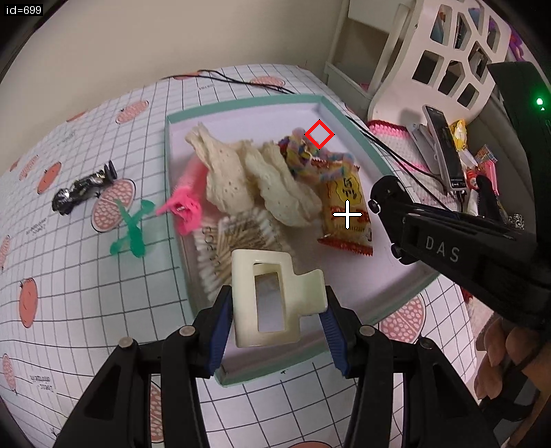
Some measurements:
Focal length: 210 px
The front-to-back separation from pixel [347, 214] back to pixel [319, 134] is eight centimetres.
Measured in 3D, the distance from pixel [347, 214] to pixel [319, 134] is fifteen centimetres.
